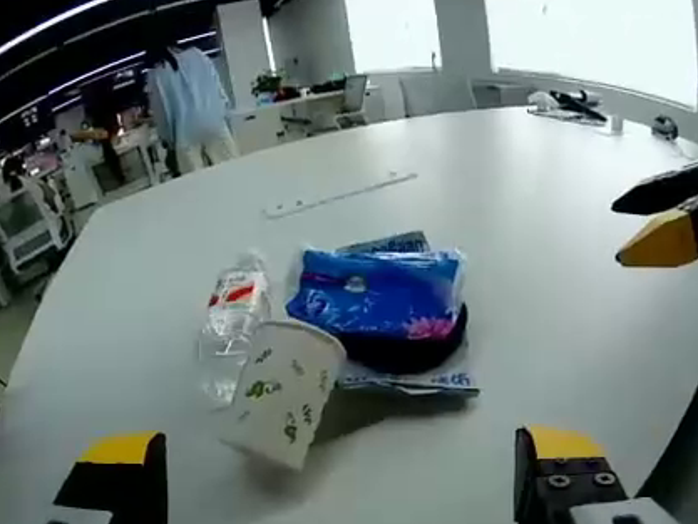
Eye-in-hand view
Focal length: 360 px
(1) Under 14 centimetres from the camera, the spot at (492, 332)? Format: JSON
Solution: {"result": false}
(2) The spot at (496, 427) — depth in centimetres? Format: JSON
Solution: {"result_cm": 20.6}
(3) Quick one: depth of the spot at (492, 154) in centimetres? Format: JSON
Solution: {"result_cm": 74.2}
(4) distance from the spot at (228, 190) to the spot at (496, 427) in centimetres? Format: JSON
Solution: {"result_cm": 71.9}
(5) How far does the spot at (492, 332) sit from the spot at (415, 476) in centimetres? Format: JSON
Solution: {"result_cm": 14.7}
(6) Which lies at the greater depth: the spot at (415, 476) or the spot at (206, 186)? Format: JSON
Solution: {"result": "spot at (206, 186)"}
